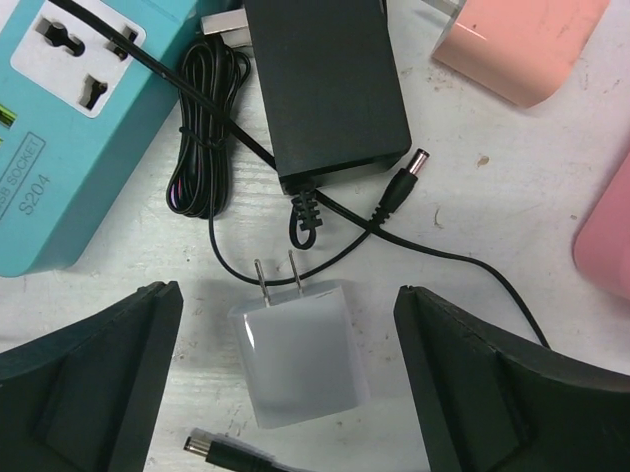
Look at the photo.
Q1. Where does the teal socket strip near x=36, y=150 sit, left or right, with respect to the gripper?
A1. left

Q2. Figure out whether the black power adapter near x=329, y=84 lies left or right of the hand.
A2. right

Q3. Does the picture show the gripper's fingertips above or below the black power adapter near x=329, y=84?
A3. below

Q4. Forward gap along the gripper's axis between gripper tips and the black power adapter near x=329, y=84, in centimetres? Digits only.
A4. 4.2

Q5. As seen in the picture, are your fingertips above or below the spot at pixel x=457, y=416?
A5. above

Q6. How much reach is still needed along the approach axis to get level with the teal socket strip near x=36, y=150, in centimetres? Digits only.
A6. 3.1

